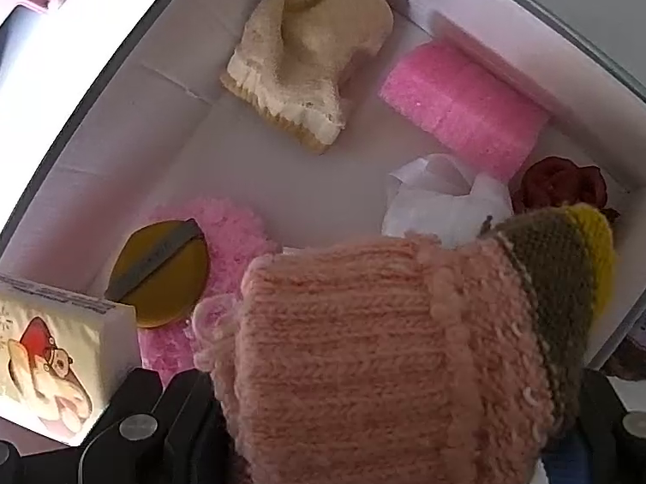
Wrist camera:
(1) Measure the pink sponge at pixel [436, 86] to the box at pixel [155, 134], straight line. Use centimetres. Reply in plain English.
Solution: The box at pixel [155, 134] lies at a distance from the pink sponge at pixel [436, 86] of about 13.1 centimetres.
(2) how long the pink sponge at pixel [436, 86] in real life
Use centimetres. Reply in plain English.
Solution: The longest measurement of the pink sponge at pixel [436, 86] is around 6.6 centimetres.
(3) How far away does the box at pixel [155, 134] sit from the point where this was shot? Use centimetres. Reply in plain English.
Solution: The box at pixel [155, 134] has a depth from the camera of 23.1 centimetres.
